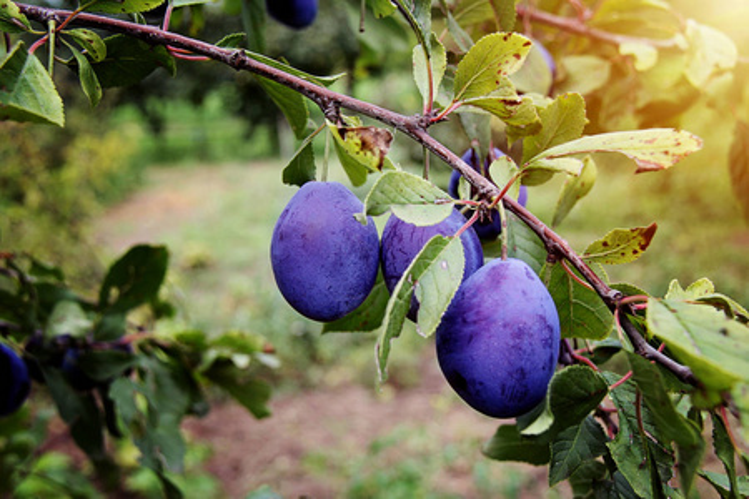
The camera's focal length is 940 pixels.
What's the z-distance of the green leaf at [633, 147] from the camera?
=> 27.7 centimeters
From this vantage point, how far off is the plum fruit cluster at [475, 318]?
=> 28.1 centimeters
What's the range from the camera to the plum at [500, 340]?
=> 27.8 centimeters
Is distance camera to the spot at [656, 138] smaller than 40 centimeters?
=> Yes
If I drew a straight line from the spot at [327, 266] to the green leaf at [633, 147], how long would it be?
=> 10.2 centimeters
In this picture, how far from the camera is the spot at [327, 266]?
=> 30.3 centimeters
